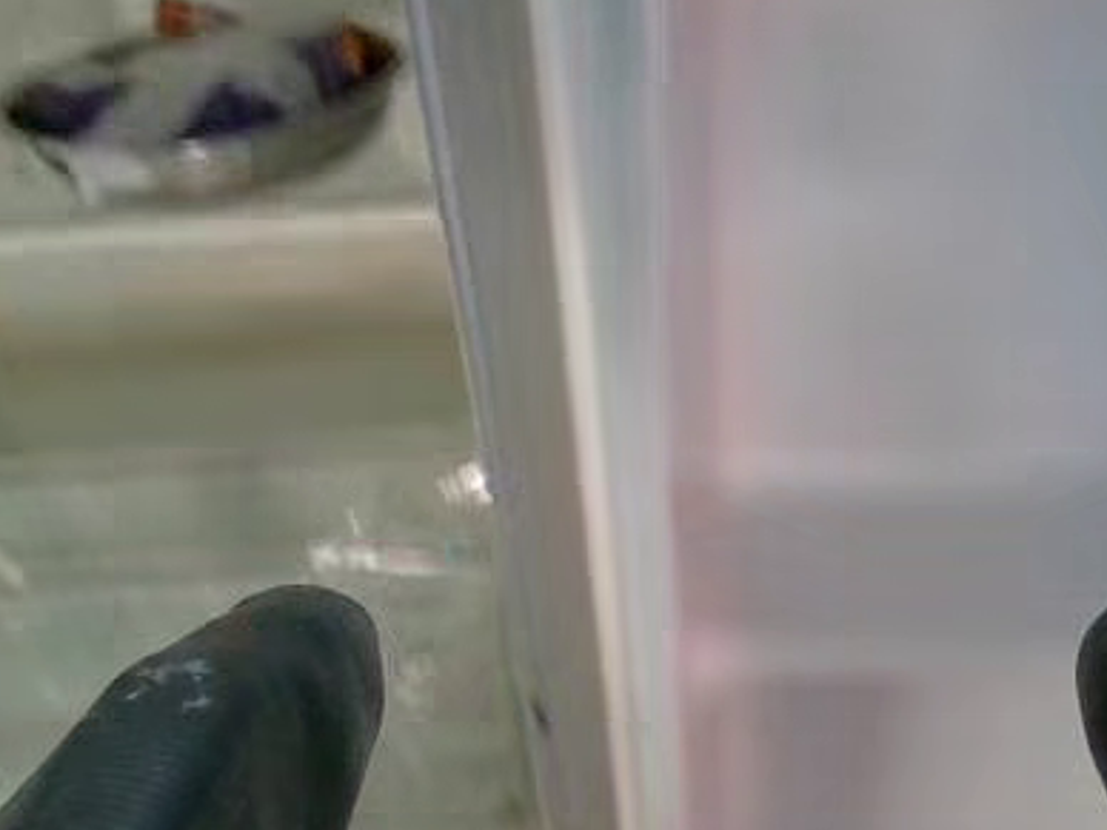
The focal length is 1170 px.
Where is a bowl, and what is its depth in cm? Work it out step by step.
Location: (201, 104)
Edges: (49, 163), (391, 43)
Size in the image = sqrt((391 - 49)^2 + (163 - 43)^2) = 362 px
Physical size ≈ 14.9 cm
Distance = focal length * physical size / size in the image = 1170 * 14.9 / 362 = 48.2 cm
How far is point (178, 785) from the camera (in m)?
0.066
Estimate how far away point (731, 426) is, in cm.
27.6
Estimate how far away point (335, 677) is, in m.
0.091
